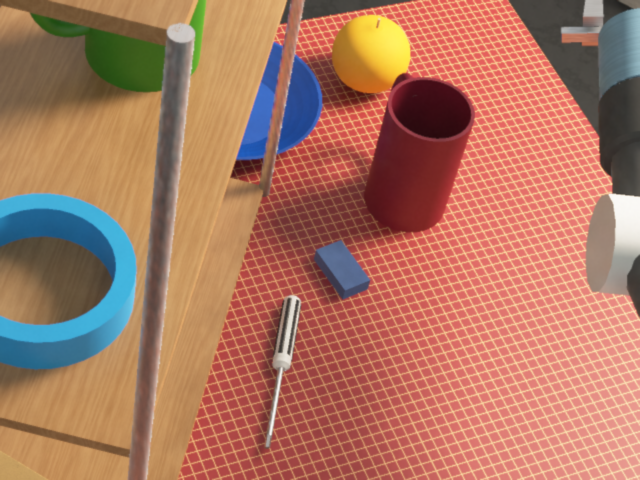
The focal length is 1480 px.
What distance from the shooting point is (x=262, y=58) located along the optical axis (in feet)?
3.01

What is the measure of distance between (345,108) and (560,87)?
20.9 cm

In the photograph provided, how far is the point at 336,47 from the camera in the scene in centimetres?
129.7

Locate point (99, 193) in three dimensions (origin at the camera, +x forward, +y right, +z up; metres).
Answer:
(0.832, -0.124, 0.026)

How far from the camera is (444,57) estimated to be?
1.37 m

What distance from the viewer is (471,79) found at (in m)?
1.36

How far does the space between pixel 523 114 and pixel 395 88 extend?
0.20 meters

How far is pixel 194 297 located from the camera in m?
1.15

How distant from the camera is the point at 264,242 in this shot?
1203 mm

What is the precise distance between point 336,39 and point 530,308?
0.30 meters

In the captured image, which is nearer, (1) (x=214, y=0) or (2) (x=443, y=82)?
(1) (x=214, y=0)

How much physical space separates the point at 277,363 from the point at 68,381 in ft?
1.24

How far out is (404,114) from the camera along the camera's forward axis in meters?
1.21

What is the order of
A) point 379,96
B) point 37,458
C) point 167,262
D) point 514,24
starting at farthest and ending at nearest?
point 514,24 > point 379,96 > point 37,458 > point 167,262

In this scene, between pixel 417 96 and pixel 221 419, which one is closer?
pixel 221 419

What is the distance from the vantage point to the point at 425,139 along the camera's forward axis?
3.756 feet

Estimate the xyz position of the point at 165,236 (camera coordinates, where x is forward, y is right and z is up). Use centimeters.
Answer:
(59.4, -6.2, 0.1)
